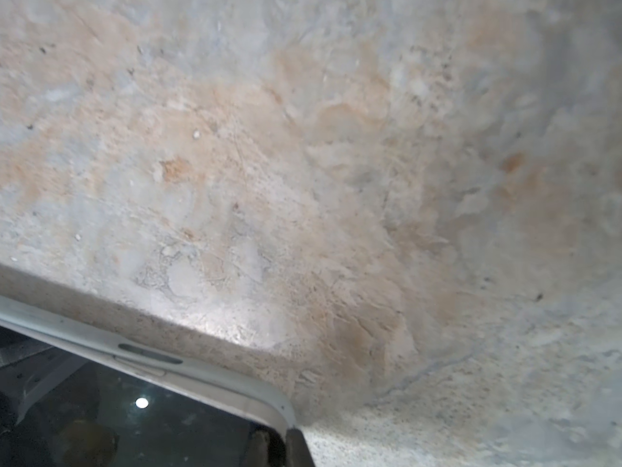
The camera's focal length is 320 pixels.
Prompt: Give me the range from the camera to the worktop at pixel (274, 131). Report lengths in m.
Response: About 0.093 metres from the camera.

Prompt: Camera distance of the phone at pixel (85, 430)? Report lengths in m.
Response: 0.098 metres or so.

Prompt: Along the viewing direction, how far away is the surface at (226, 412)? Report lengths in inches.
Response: Estimated at 3.7 inches.

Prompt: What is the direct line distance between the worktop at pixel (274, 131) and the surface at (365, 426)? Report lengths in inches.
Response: About 3.6 inches.

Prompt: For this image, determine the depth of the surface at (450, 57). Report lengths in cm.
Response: 9.0 centimetres, roughly.

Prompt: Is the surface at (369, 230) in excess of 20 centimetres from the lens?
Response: no

